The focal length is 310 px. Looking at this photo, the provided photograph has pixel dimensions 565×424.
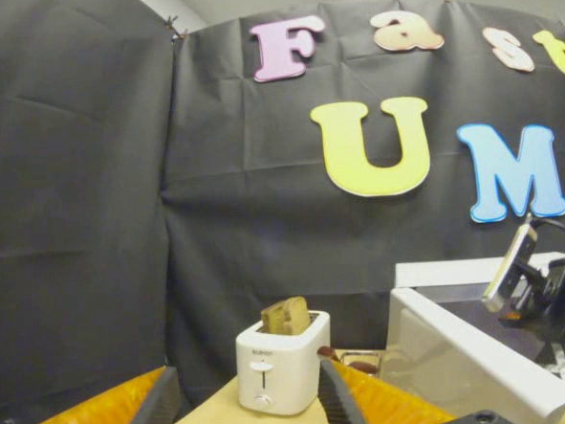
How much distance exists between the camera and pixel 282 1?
2122 millimetres

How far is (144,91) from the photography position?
916 mm

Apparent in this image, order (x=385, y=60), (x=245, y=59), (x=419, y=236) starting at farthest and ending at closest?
(x=245, y=59)
(x=385, y=60)
(x=419, y=236)

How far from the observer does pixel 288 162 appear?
0.91m

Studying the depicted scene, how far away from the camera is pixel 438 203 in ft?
2.63

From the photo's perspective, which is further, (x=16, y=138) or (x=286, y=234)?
(x=286, y=234)

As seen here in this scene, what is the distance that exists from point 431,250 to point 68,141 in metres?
1.04

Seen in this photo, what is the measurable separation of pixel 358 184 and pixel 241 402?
0.69 metres

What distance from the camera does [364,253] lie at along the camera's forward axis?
82.9 cm

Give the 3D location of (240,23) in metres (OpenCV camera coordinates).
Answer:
(-0.157, -0.984, 1.144)

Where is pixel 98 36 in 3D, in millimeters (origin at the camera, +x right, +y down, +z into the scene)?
(-578, -685, 723)

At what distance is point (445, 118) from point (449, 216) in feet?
1.16

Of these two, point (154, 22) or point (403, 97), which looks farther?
point (154, 22)

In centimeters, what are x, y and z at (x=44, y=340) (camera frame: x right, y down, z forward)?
(-51.6, 31.7, 46.3)

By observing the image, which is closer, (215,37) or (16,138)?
(16,138)

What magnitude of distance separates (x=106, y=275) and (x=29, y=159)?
38.9 cm

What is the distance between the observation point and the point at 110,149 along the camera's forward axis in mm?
755

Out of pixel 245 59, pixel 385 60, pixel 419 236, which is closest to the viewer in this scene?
pixel 419 236

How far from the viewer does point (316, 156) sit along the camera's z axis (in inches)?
35.12

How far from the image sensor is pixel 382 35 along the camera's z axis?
0.95m

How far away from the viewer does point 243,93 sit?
102.2 cm

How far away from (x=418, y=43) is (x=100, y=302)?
1.41 metres

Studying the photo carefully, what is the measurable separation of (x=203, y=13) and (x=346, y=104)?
7.883 ft
